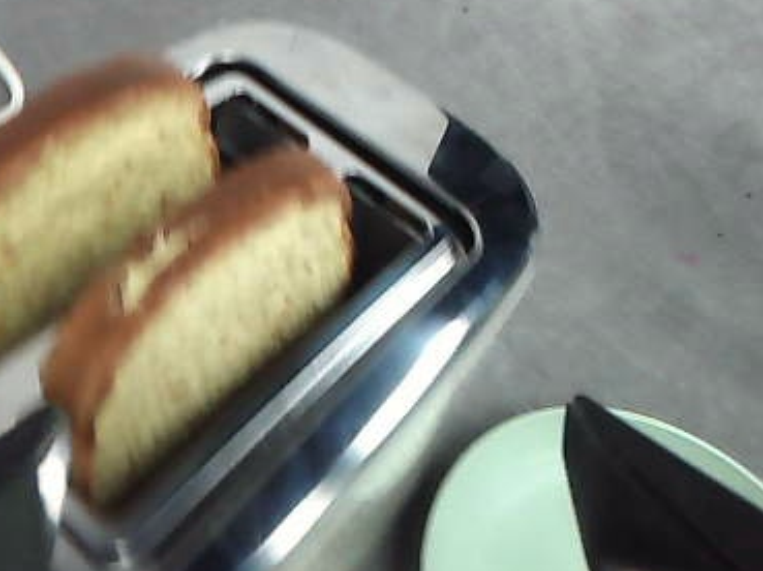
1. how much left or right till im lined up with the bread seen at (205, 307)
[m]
left by 0.030
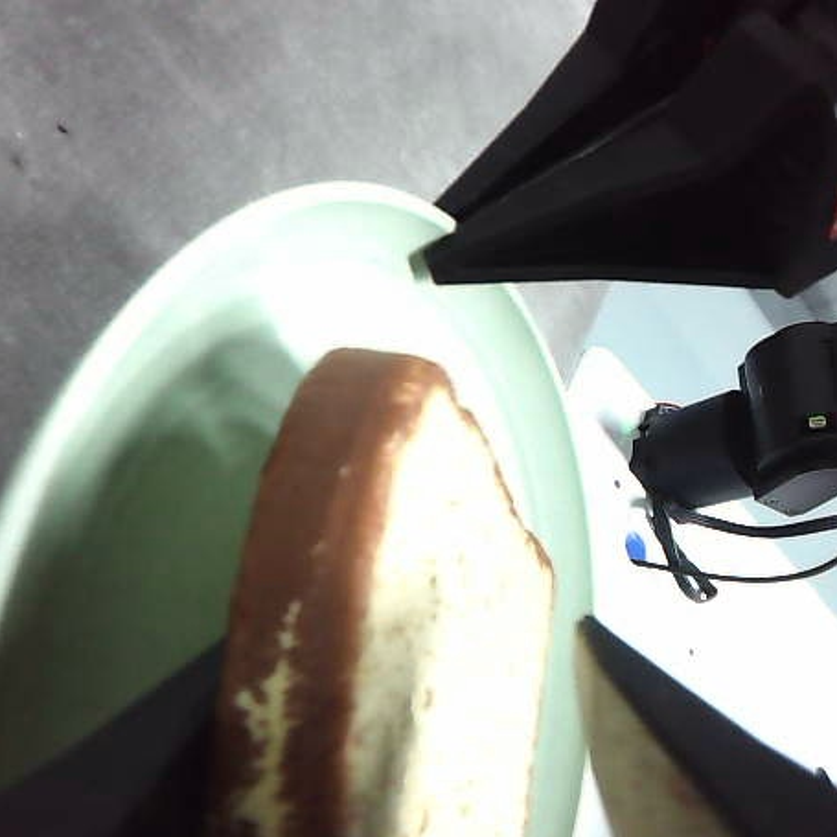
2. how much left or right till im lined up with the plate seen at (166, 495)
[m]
left by 0.042
